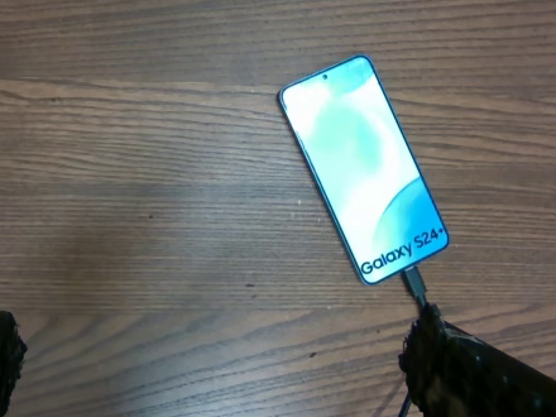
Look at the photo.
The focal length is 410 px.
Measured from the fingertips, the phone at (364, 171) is 23 centimetres away.
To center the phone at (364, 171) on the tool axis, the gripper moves 10 centimetres right and 5 centimetres down.
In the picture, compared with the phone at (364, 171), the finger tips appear lower.
